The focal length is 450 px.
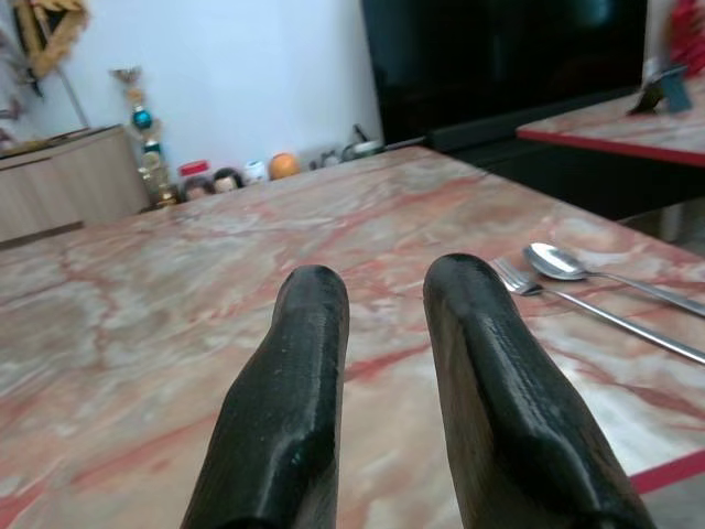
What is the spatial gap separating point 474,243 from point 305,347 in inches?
17.72

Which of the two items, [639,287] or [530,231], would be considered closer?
[639,287]

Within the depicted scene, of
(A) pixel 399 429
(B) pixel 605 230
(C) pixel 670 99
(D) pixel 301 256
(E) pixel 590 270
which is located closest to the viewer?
(A) pixel 399 429

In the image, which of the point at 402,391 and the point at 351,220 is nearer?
the point at 402,391

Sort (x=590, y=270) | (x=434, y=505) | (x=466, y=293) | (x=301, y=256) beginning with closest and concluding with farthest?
(x=466, y=293) → (x=434, y=505) → (x=590, y=270) → (x=301, y=256)

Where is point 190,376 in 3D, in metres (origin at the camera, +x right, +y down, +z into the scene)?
(-0.138, 0.092, 0.373)

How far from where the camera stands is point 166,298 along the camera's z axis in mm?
526

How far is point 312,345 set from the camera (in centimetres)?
6.9

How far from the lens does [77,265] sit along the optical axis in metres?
0.727

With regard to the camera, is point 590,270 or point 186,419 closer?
point 186,419

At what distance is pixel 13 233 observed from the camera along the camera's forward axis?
3.333 ft

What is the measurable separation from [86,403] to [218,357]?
111 millimetres

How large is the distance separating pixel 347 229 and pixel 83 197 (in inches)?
30.41

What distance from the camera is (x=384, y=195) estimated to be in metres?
0.719

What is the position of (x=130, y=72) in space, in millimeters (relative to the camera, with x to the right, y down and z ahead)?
(-726, -631, 1433)

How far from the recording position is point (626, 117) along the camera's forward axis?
34.05 inches

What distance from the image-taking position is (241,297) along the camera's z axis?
1.602 ft

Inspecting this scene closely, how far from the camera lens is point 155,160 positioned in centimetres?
146.5

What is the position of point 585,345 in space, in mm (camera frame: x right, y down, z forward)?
(161, 55, 308)

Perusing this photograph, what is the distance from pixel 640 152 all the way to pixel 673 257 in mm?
405

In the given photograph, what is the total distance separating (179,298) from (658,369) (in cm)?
46.4

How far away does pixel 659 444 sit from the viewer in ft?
0.753
